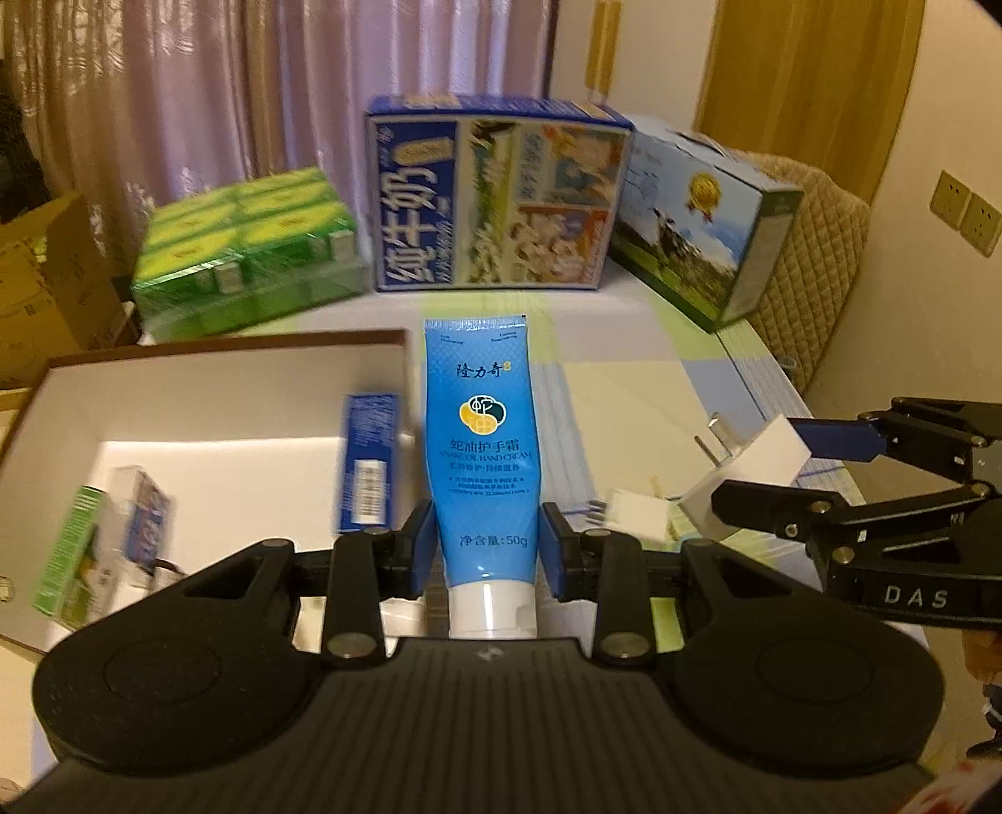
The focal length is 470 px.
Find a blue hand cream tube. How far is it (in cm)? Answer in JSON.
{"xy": [481, 451], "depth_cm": 16.5}
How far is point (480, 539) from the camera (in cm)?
14.6
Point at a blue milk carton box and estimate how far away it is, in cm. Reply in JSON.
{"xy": [495, 200], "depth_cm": 47.9}
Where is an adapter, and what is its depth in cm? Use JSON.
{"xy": [760, 456], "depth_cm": 16.6}
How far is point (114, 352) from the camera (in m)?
0.292
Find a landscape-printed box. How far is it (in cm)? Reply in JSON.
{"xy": [701, 231], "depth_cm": 49.5}
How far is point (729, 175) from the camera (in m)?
0.427
